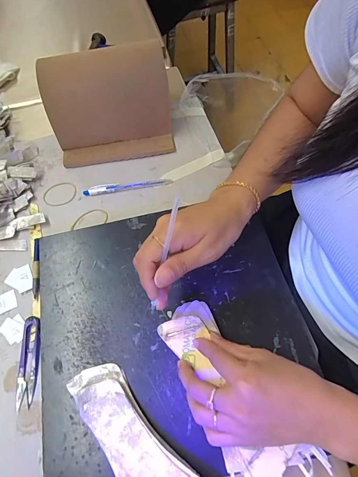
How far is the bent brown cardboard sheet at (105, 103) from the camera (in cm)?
48.3
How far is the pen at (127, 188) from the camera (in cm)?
48.5
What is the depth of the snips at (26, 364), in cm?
37.7
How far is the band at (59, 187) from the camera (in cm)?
49.2
